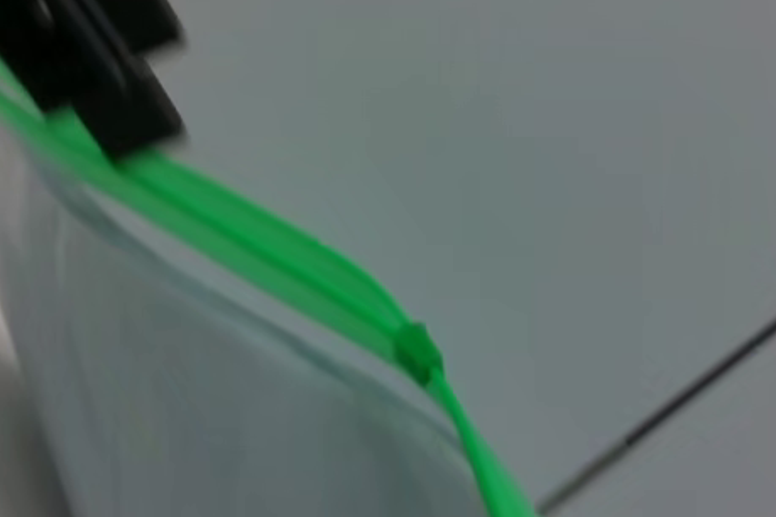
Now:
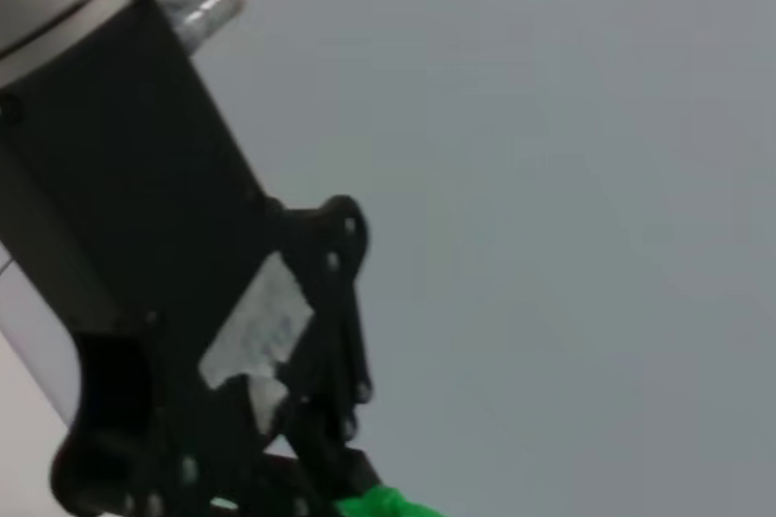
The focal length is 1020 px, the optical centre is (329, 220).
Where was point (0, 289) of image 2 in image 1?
out of view
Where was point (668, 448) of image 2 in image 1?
[567, 181]
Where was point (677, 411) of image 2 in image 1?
[580, 145]
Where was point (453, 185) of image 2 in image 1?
out of view
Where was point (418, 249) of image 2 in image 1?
out of view
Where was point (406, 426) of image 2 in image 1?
[312, 160]
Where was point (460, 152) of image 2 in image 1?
out of view
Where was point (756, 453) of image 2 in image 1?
[652, 186]
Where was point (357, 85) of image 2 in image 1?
out of view
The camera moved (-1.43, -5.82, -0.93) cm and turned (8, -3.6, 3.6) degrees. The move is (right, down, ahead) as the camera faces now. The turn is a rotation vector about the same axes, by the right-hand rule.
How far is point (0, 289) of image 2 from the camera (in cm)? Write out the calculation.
Same point in image 1: out of view, so can't triangulate
Depth by eye ≈ 57.1 cm
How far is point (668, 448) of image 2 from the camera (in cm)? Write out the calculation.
Same point in image 1: (567, 181)
Lens distortion: small
Corrected for the turn = (567, 181) rotated by (-8, 3.6, -3.6) degrees = (638, 307)
Shift in y = 307 − 448 = -141 px
Pixels from centre = 307 − 220 = 87 px
Depth = (focal length × move down − pixels from centre × move ahead) ÷ shift = (1020 × (-5.82) − 87 × (-0.93)) ÷ (-141) = (-5936.4 − (-80.91)) ÷ (-141) = -5855.49 ÷ (-141) = 41.5 cm
